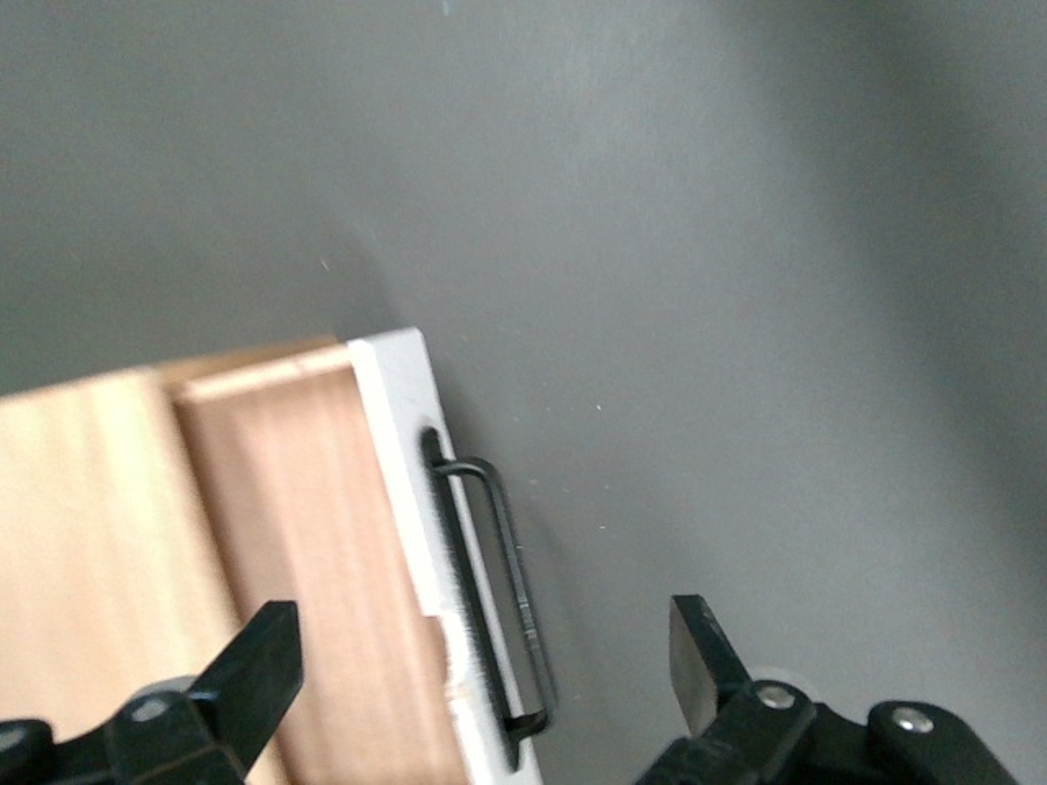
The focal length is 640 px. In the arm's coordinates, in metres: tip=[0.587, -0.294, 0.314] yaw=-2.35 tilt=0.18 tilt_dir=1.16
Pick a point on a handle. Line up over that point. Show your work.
Handle: at (521, 726)
Going straight down, the gripper lands at: (585, 417)
Offset right in the image ~ -0.025 m
Offset up in the image ~ -0.151 m
Image right, in the arm's axes = (cos(yaw), sin(yaw)) = (cos(-2.35), sin(-2.35)) = (-0.703, -0.711)
Image up, in the arm's axes = (-sin(yaw), cos(yaw)) = (0.711, -0.703)
Move = offset right * image right + offset up * image up = -0.025 * (-0.703, -0.711) + (-0.151) * (0.711, -0.703) = (-0.090, 0.124) m
New position = tip + move = (0.587, -0.294) + (-0.090, 0.124) = (0.497, -0.170) m
Length of the move = sqrt((-0.090)**2 + 0.124**2) = 0.153 m
Lined up already (within 0.02 m)? 0.153 >= 0.02, so no
